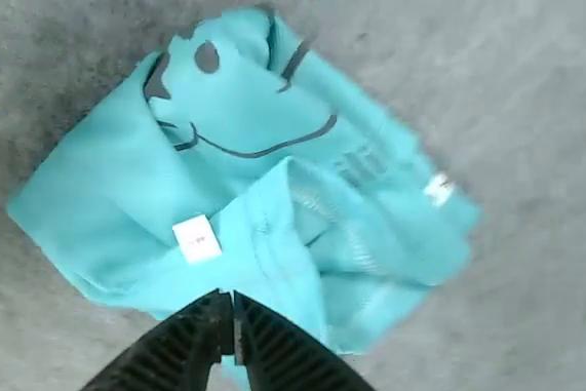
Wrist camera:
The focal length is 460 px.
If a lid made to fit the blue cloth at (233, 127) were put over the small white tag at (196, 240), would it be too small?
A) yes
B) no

B)

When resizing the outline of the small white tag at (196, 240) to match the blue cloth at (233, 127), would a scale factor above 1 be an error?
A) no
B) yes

A)

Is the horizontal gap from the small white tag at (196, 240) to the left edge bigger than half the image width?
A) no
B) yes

A)

